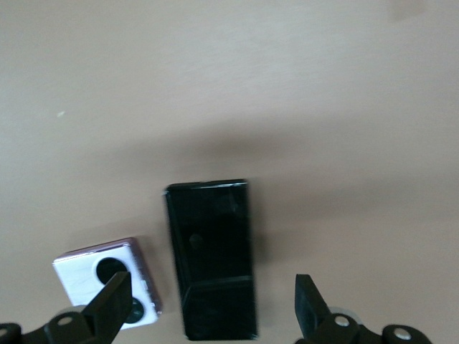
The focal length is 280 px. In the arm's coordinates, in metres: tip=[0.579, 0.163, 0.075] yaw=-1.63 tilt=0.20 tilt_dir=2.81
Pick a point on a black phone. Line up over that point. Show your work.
Black phone: at (209, 214)
Where the gripper would land: (223, 225)
Gap right in the picture ~ -0.012 m
Gap up in the picture ~ 0.010 m
Picture right, in the arm's axes = (cos(yaw), sin(yaw)) = (cos(-1.63), sin(-1.63)) = (-0.059, -0.998)
Picture up, in the arm's axes = (-sin(yaw), cos(yaw)) = (0.998, -0.059)
Move = gap right * picture right + gap up * picture up = -0.012 * (-0.059, -0.998) + 0.010 * (0.998, -0.059) = (0.011, 0.011) m
Target = tip + move = (0.579, 0.163) + (0.011, 0.011) = (0.590, 0.174) m
Length of the move = sqrt(0.011**2 + 0.011**2) = 0.016 m
Already lined up (within 0.02 m)? 0.016 < 0.02, so yes
